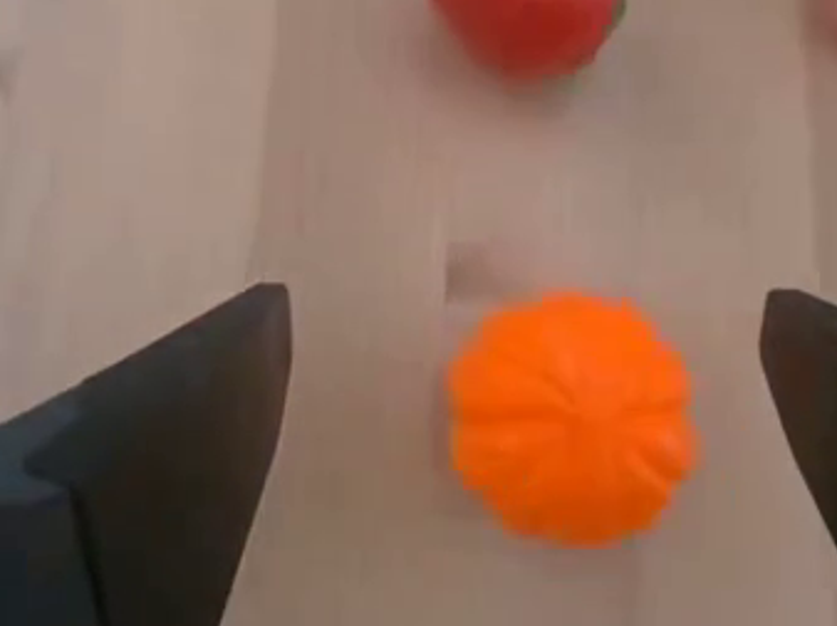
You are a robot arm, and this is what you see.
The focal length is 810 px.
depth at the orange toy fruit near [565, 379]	0.158 m
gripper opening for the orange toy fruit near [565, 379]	0.047 m
